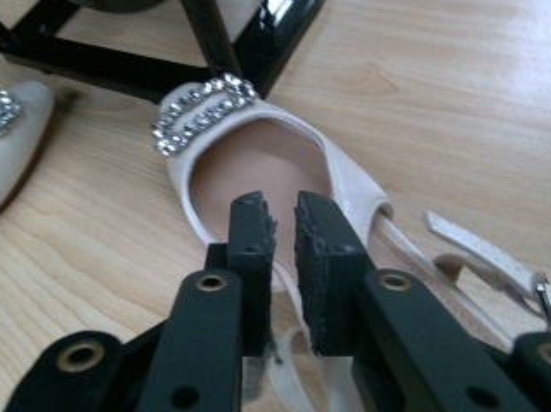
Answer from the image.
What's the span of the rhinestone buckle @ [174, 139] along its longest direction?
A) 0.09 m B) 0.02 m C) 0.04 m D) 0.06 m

D

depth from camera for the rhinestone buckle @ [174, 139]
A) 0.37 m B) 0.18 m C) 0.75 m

B

